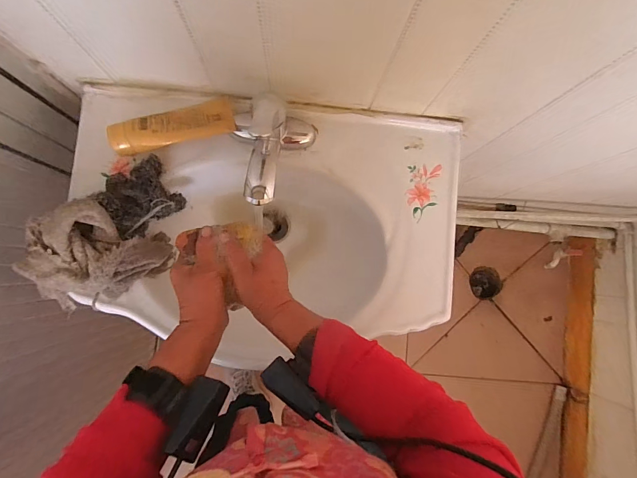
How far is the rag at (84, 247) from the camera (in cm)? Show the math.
Opposite edges: (40, 294), (163, 232)
Actual span ≈ 19.8 cm
Apparent span = √((163 − 40)² + (294 − 232)²) = 138 px
Focal length ≈ 350 px
Distance from the camera = focal length × actual span ÷ apparent span = 350 × 19.8 ÷ 138 = 50.2 cm
